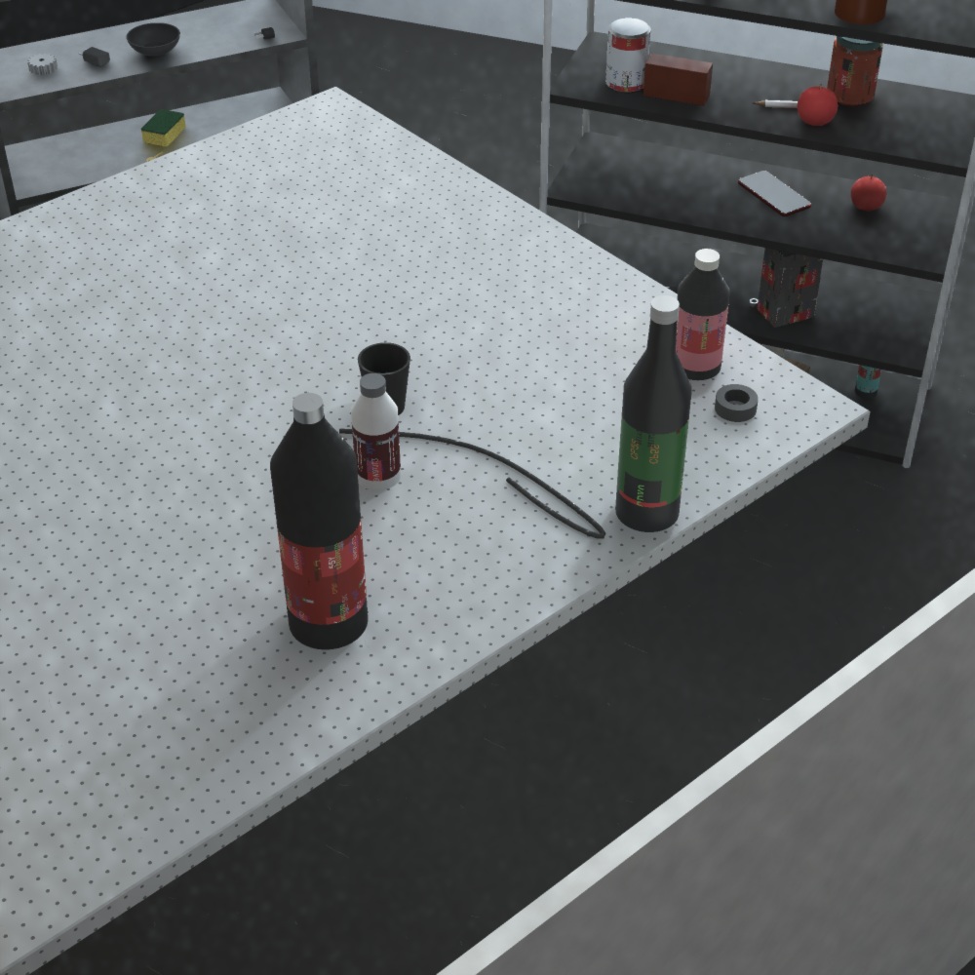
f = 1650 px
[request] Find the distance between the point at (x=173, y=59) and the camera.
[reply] about 3.42 metres
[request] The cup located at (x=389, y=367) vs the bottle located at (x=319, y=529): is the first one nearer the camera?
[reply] no
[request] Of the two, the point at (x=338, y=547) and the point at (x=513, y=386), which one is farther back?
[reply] the point at (x=513, y=386)
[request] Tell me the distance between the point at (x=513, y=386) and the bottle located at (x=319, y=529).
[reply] about 0.53 metres
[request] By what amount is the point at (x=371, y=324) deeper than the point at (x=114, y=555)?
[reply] about 0.33 metres
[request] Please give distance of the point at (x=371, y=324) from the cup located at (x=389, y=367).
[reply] about 0.16 metres
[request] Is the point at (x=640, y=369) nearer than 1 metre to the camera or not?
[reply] no
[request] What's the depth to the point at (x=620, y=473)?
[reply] about 1.91 metres
